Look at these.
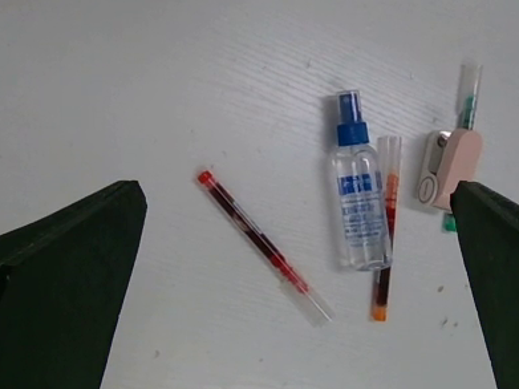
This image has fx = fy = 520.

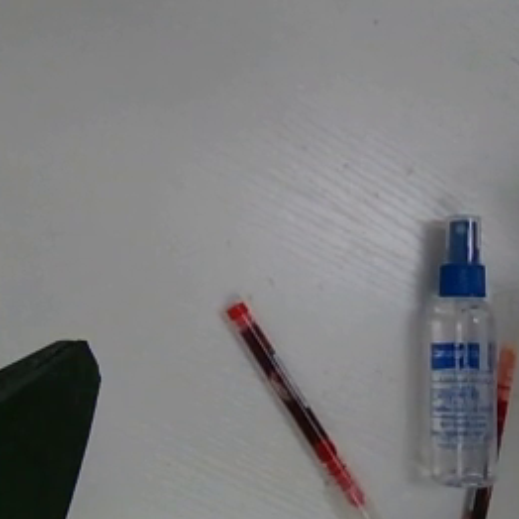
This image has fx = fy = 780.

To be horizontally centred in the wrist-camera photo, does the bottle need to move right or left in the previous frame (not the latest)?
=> Left
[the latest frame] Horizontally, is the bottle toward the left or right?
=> Right
